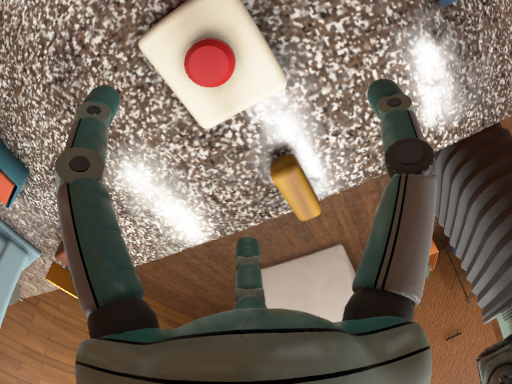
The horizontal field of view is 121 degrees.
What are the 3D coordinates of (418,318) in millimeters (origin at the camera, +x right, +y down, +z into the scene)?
(1786, 1390, 1994)

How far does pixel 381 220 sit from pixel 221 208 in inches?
12.30

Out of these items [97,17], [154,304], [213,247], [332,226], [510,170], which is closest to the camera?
[97,17]

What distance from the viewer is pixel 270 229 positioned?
189.7 cm

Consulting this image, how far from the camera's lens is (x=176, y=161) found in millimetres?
299

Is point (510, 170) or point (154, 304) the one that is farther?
point (154, 304)

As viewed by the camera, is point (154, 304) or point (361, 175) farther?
point (154, 304)

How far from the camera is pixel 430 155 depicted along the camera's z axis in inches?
2.45

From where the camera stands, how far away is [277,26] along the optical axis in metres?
0.192

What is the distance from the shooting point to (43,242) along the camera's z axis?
446 millimetres

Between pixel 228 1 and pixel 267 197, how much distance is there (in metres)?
0.255

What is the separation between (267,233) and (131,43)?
1819mm

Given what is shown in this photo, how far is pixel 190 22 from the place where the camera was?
163 mm

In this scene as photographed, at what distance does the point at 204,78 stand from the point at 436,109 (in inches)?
11.25

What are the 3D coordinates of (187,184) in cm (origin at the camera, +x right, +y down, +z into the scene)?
(-9.5, -1.0, 32.6)

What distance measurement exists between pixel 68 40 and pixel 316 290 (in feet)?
6.744

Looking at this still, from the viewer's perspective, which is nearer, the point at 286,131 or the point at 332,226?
the point at 286,131

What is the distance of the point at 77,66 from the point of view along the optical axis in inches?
7.81

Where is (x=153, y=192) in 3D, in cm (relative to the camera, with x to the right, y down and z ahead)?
(-15.1, 0.1, 33.5)

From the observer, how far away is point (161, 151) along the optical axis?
0.943 ft

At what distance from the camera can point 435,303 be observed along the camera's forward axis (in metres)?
1.980

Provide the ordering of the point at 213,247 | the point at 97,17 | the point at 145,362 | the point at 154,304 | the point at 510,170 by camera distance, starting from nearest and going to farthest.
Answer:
1. the point at 145,362
2. the point at 97,17
3. the point at 510,170
4. the point at 213,247
5. the point at 154,304

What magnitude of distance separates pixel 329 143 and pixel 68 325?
2.954m
